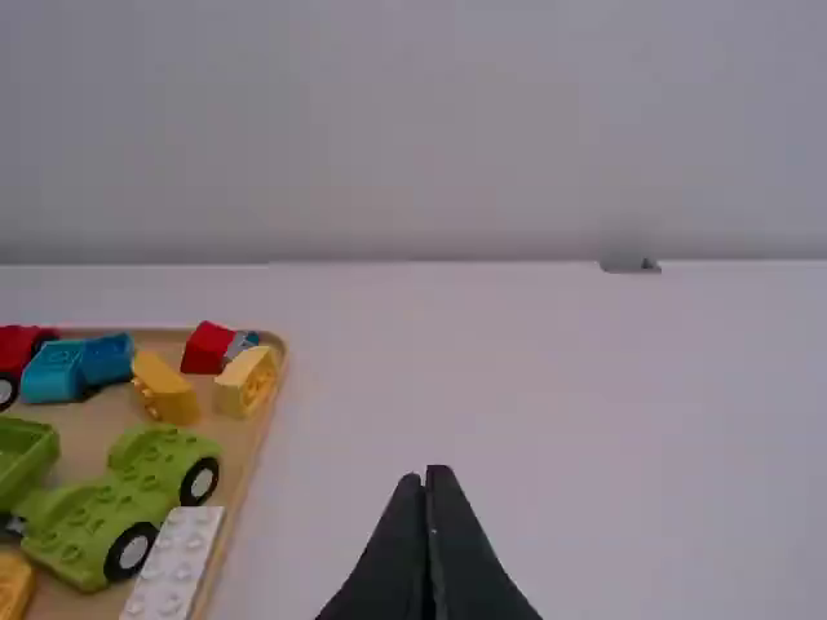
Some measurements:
Could you tell me how far to the left or right the pale yellow block is from the fingers?
(a) 12.4 centimetres to the left
(b) 12.4 centimetres to the right
Answer: (a) 12.4 centimetres to the left
How far left/right must the TCP travel to sit in line with the white studded plate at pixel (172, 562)?
(a) 13.1 centimetres to the left
(b) 13.1 centimetres to the right
Answer: (a) 13.1 centimetres to the left
Looking down the gripper's axis, how far ahead of the tips is the pale yellow block?
(a) 33.5 centimetres
(b) 22.6 centimetres
Answer: (b) 22.6 centimetres
Give me the range from the camera to the white studded plate.
(a) 25.9 centimetres
(b) 36.4 centimetres
(c) 18.4 centimetres
Answer: (a) 25.9 centimetres
vertical offset, wrist-cam image, gripper line to the white studded plate
(a) 15.7 centimetres down
(b) 15.7 centimetres up
Answer: (a) 15.7 centimetres down
